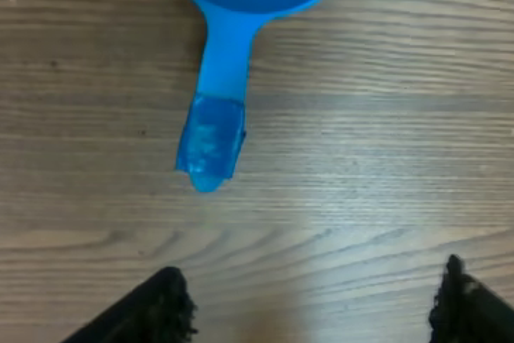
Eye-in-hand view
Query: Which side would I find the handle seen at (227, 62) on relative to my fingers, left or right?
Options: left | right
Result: left
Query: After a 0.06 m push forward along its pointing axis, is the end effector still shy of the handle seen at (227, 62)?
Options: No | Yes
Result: Yes
